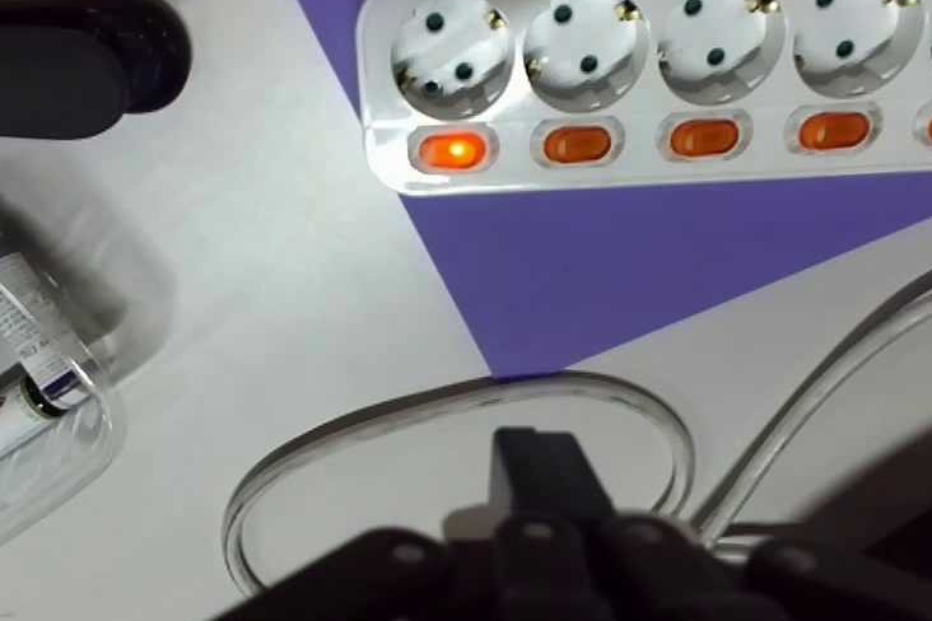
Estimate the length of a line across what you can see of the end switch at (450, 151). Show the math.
Real size ≈ 2.4 cm
Opposite edges: (416, 151), (487, 151)
Size in the image = 487 - 416 = 71 px
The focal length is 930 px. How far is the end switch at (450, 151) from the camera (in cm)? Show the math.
Distance = focal length · real size / size in the image = 930 · 2.4 / 71 = 31.4 cm
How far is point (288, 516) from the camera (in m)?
0.447
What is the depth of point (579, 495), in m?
0.142
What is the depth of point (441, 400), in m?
0.411
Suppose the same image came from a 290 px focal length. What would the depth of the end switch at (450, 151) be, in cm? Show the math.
Distance = focal length · real size / size in the image = 290 · 2.4 / 71 = 9.8 cm
